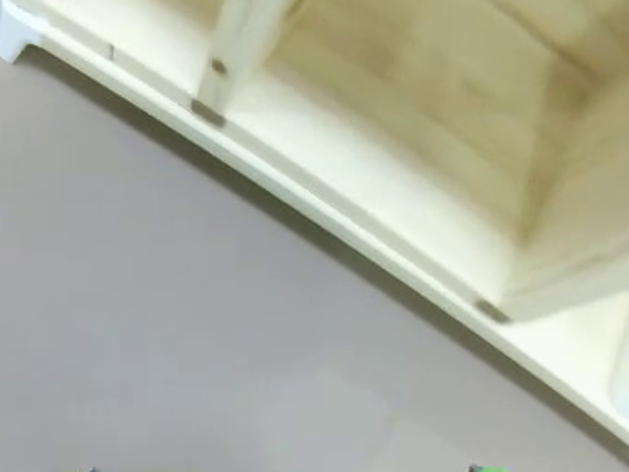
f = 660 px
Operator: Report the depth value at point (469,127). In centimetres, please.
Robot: 38.3 cm
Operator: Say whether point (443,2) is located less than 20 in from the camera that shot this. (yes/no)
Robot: yes
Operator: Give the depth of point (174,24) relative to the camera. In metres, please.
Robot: 0.341 m
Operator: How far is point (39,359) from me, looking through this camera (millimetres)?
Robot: 334 mm
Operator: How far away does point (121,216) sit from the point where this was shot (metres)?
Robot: 0.372 m
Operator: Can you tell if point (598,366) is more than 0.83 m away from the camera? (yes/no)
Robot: no
